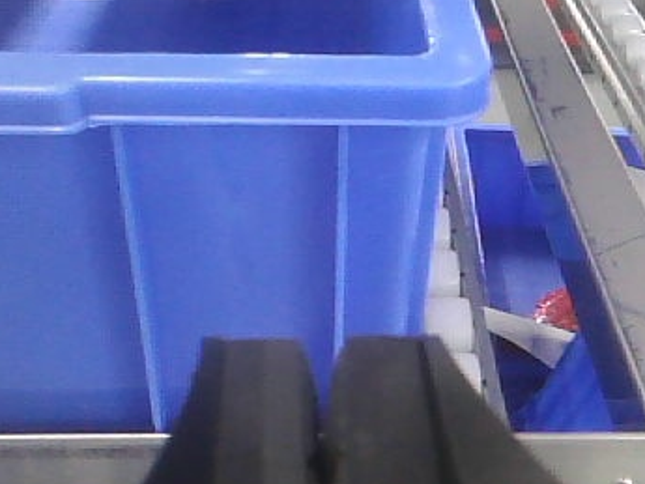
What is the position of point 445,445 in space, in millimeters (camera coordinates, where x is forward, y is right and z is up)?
(94, 12, -20)

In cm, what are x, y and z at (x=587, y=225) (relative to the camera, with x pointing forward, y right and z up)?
(44.9, 12.8, 0.8)

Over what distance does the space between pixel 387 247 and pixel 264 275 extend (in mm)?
42

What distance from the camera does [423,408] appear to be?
101 mm

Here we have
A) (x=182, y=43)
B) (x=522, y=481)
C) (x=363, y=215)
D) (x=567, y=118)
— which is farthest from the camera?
(x=182, y=43)

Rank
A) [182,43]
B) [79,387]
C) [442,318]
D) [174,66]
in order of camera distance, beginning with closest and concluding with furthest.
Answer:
1. [174,66]
2. [79,387]
3. [442,318]
4. [182,43]

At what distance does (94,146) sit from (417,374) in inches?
7.31

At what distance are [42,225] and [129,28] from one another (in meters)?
0.410

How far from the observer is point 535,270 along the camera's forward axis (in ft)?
4.164

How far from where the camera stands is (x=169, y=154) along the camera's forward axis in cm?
27.4

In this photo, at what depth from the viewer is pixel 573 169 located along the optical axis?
0.488 m

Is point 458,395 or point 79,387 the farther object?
point 79,387

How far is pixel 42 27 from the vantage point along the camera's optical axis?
0.670 meters

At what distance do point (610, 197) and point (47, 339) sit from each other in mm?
285

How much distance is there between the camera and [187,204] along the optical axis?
287 millimetres

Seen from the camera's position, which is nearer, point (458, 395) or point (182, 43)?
point (458, 395)

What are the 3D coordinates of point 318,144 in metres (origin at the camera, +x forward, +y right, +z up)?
(0.274, -0.001, 0.029)

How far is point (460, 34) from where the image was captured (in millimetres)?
276

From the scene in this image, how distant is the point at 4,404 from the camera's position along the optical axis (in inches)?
13.62

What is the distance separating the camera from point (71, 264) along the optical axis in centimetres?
30.2

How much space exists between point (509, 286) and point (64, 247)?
3.303 feet

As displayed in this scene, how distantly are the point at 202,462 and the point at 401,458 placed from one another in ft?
0.063
